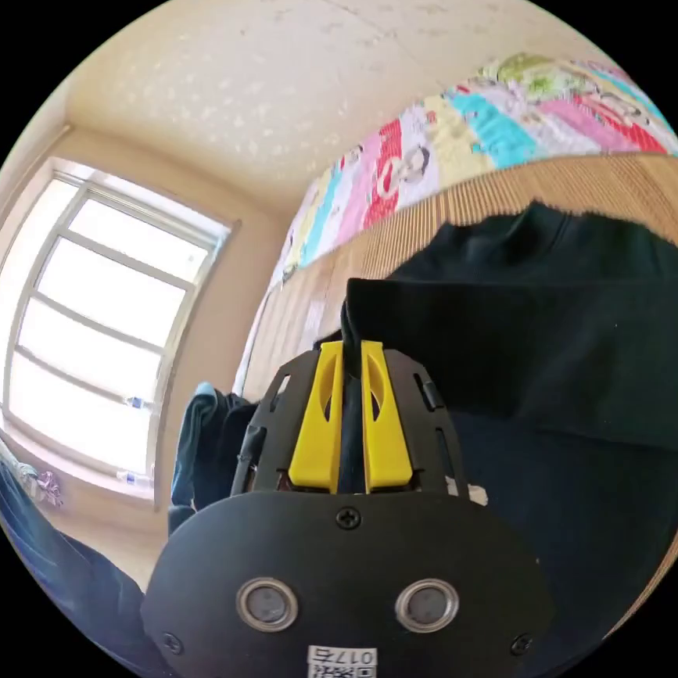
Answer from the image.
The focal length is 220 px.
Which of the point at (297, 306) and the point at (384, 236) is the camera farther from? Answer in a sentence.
That's the point at (297, 306).
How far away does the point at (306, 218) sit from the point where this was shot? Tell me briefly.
Estimated at 3.7 feet.
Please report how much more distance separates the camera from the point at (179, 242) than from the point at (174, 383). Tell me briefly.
Around 1.0 feet deeper.
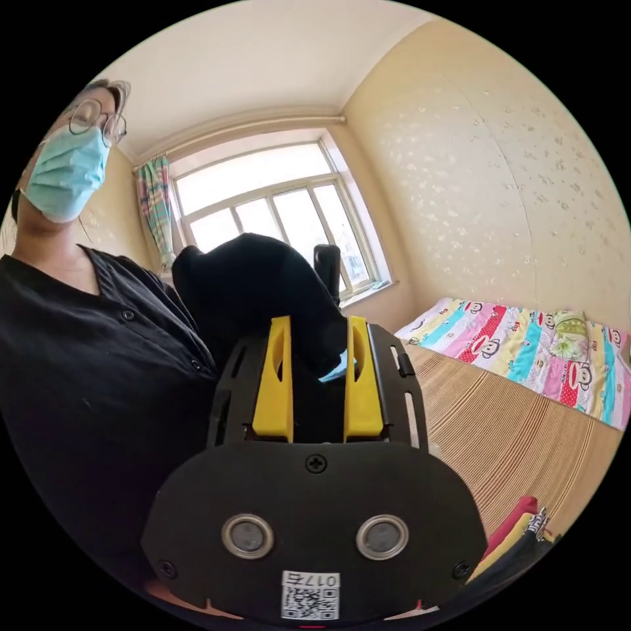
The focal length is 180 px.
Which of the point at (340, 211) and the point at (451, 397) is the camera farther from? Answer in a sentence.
That's the point at (340, 211).
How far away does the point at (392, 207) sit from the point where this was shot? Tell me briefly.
Estimated at 6.4 feet.
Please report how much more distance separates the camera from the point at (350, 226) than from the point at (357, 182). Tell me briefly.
Around 1.3 feet deeper.
